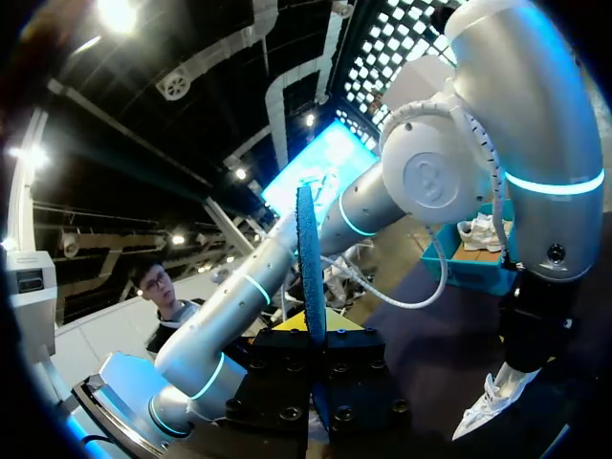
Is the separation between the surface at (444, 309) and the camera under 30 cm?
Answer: no
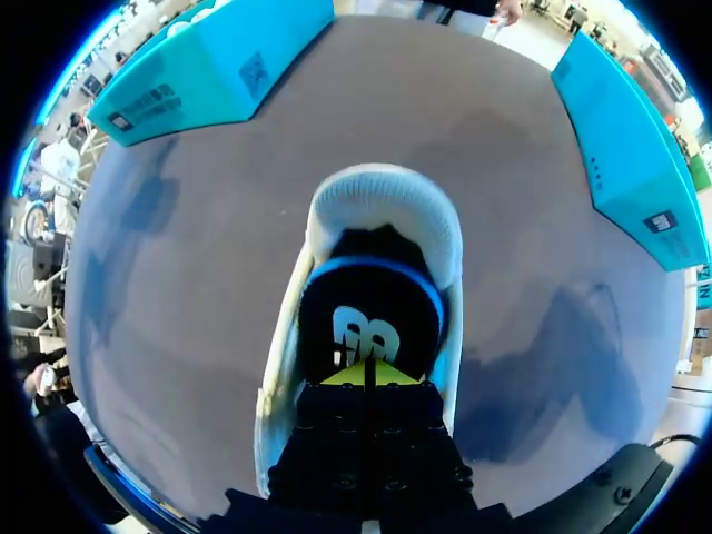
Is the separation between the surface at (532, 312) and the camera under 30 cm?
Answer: yes
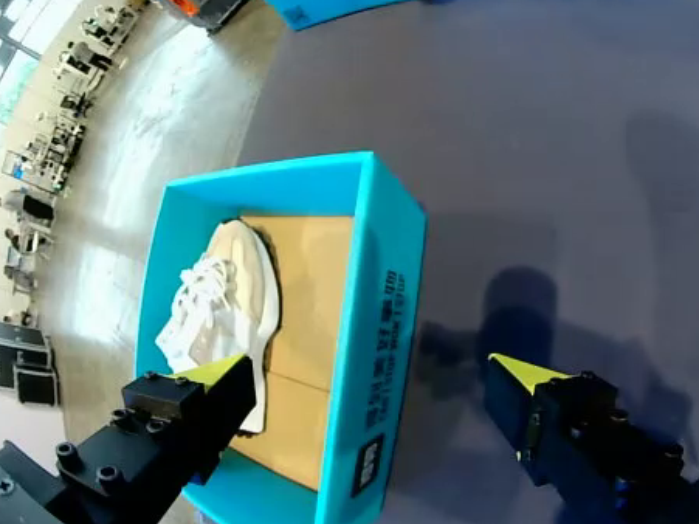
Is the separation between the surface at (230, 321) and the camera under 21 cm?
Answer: no
